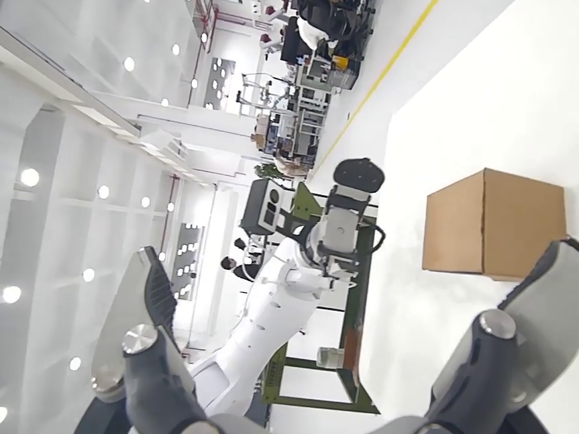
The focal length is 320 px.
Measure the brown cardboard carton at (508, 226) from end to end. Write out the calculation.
Physical size ≈ 11.6 cm
Endpoints: (426, 215), (566, 235)
Apparent size = √((566 - 426)² + (235 - 215)²) = 141 px
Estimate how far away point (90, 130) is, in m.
4.497
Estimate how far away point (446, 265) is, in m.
0.272
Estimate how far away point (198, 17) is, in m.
5.953
